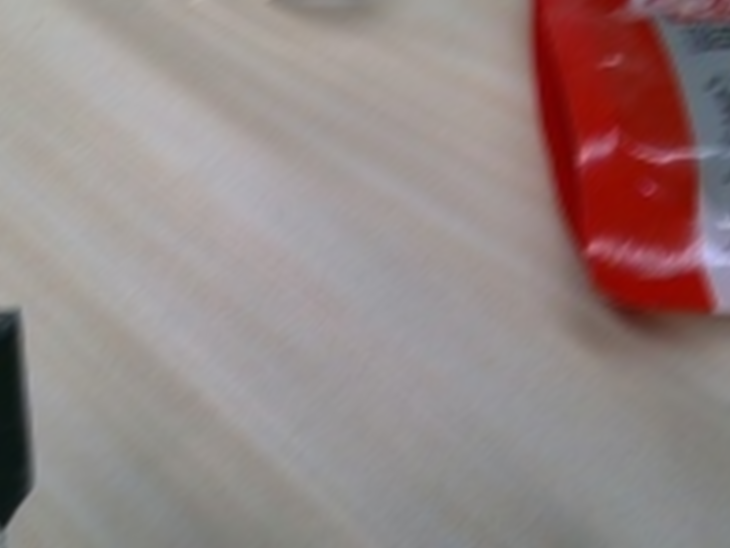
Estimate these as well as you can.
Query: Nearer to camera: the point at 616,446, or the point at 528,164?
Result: point at 616,446
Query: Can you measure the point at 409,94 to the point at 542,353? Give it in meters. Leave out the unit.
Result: 0.063
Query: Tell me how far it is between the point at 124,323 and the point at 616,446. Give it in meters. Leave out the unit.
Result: 0.085
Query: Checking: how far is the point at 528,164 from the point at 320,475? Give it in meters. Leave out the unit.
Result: 0.075
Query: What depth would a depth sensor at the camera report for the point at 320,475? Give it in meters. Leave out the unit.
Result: 0.127
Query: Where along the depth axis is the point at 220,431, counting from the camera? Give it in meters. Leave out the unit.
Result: 0.130
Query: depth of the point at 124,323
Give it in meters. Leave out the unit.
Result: 0.139
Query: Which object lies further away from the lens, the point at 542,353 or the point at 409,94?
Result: point at 409,94
